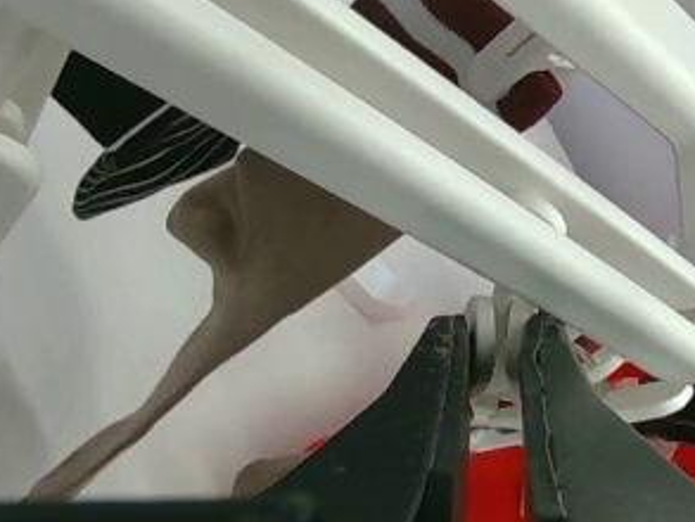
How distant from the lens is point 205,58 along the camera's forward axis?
0.093 m

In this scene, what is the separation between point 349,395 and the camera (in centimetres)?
59.5

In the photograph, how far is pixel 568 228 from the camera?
0.134 m

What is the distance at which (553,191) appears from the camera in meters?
0.128

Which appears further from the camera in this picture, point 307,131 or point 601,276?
point 601,276

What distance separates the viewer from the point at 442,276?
2.269 feet

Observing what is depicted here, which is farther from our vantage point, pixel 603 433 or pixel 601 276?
pixel 601 276

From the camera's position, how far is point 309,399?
575 mm

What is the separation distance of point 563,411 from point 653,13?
0.306 feet

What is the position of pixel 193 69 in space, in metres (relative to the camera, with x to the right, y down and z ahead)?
(-0.015, -0.019, 0.094)

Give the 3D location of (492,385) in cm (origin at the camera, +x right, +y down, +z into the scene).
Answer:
(2.3, 1.9, 14.3)

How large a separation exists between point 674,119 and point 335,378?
1.439ft

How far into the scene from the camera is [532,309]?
0.139 metres

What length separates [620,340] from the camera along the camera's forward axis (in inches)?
5.58

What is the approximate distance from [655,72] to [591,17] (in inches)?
0.81

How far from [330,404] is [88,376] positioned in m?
0.150

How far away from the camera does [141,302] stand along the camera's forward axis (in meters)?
0.537

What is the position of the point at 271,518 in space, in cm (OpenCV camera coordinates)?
(-0.3, 1.1, 4.2)

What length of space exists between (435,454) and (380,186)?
34 millimetres

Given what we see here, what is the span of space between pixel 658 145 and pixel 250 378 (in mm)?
487
